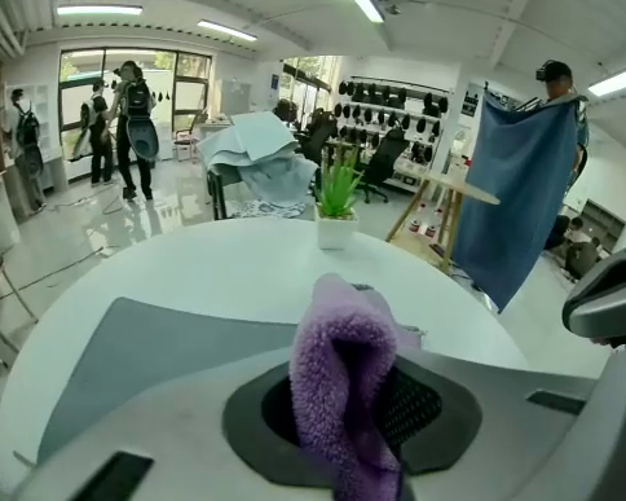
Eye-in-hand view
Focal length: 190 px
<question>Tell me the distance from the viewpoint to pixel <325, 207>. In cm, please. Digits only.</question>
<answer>22.7</answer>
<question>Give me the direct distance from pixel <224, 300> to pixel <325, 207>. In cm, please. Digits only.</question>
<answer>14.6</answer>
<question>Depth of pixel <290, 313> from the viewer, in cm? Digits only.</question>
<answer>16.8</answer>
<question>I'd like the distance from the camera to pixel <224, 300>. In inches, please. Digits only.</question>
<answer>6.8</answer>
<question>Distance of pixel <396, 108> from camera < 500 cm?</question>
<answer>Yes</answer>
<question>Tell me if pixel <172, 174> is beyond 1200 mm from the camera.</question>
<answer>Yes</answer>
